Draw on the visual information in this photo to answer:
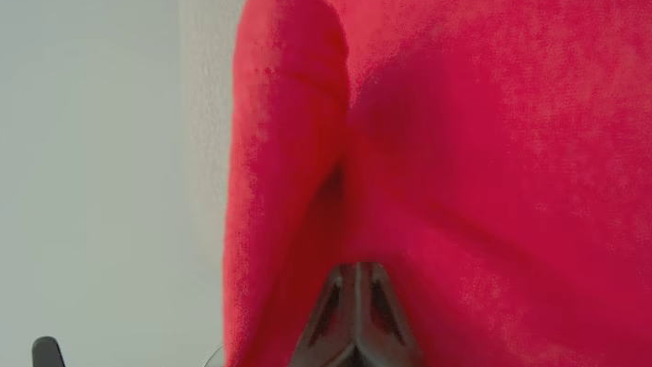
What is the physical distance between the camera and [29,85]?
2.041 feet

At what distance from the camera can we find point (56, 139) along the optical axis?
0.643m

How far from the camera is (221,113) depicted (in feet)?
1.120

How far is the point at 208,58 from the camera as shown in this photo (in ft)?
1.208

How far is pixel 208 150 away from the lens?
37.9 centimetres

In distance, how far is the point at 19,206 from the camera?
673 millimetres

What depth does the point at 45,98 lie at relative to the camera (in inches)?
24.73

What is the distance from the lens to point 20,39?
609 millimetres
